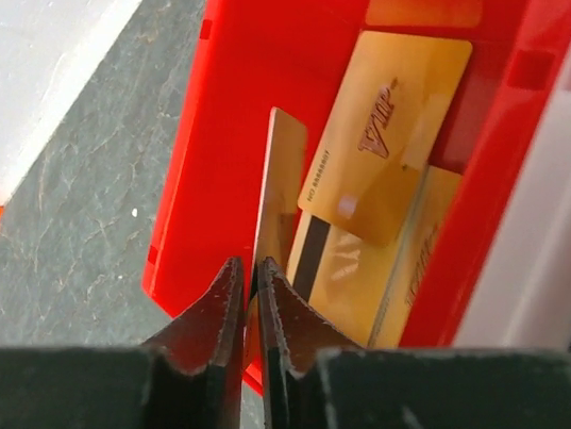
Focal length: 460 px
the surface at (190, 313) depth value	9.6 centimetres
the surface at (241, 192) depth value	19.7 centimetres
the surface at (13, 50) depth value	39.0 centimetres
the surface at (346, 318) depth value	20.5 centimetres
